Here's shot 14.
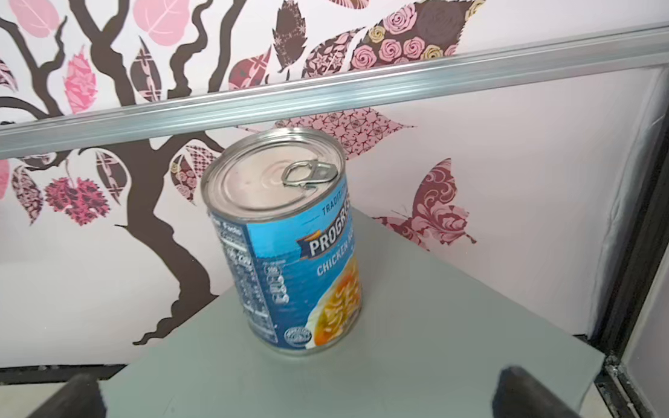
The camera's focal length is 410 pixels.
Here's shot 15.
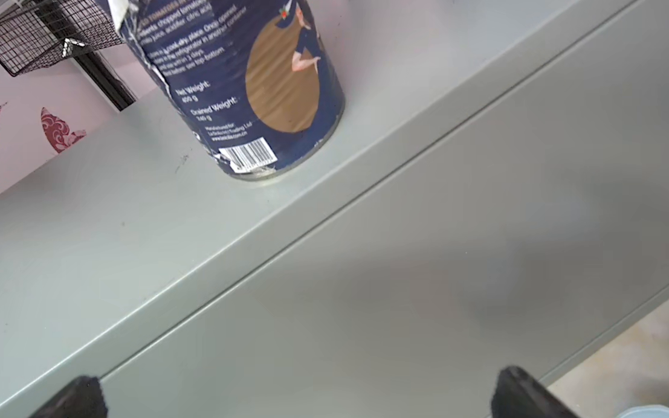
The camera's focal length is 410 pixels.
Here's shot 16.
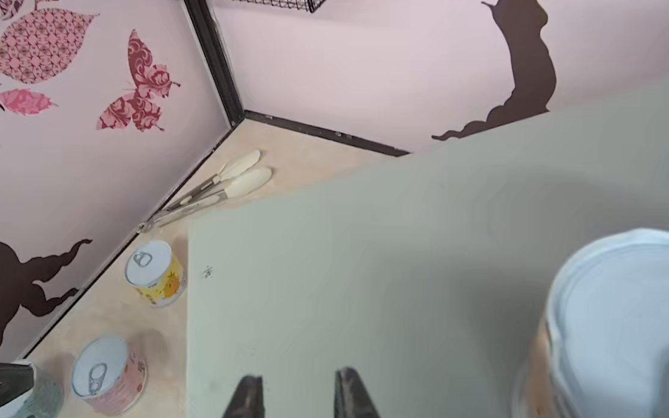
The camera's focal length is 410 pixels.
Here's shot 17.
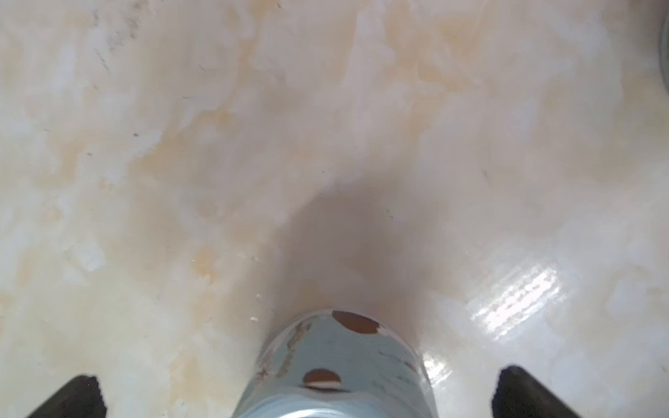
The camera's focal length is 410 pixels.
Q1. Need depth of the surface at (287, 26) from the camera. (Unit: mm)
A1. Somewhere near 164 mm.

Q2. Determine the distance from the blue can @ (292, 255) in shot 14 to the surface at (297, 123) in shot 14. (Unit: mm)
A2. 281 mm or so.

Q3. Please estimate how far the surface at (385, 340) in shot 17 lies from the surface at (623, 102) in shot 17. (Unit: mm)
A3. Around 122 mm.

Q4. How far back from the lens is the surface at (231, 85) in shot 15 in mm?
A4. It's about 150 mm away.

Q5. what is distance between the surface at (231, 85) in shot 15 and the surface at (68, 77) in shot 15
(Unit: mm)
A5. They're about 867 mm apart.

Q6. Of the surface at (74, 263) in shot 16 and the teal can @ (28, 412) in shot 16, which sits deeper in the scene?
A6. Probably the surface at (74, 263) in shot 16.

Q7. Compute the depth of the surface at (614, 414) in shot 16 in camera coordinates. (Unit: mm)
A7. Approximately 106 mm.

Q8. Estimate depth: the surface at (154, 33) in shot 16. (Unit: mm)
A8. The depth is 695 mm.

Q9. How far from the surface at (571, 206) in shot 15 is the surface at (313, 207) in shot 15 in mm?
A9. Approximately 177 mm.

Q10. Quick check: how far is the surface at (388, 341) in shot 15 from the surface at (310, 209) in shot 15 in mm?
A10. Roughly 122 mm.

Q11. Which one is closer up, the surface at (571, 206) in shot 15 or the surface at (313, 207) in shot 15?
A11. The surface at (313, 207) in shot 15 is the nearer one.

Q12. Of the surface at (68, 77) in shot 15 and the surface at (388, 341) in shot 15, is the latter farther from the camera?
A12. no

